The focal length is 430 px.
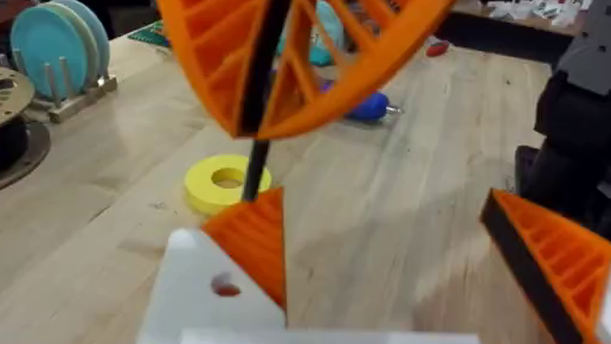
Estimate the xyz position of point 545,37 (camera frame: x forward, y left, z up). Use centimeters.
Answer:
(99.8, -53.5, 30.0)

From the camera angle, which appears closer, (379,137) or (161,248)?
(161,248)

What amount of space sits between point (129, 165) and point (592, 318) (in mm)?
447

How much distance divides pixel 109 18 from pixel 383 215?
7.589 feet

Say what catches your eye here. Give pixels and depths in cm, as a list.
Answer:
- thin dark pin (255, 171): 12.2 cm
- holder (82, 100): 56.9 cm

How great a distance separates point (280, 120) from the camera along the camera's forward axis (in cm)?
12.7

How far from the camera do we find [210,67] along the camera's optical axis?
13.5cm

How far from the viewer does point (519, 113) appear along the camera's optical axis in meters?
0.673

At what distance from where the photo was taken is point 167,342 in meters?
0.088

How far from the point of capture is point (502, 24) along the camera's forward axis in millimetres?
1039

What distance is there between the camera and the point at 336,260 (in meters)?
0.389

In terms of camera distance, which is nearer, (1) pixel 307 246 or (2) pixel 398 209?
(1) pixel 307 246

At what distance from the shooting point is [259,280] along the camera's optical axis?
0.111m

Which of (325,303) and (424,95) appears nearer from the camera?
(325,303)

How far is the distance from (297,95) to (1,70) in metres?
0.529

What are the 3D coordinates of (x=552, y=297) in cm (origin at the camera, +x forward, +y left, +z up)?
(15.5, -8.6, -4.4)

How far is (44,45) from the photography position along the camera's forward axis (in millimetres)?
545

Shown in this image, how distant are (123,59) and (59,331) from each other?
53.6 cm
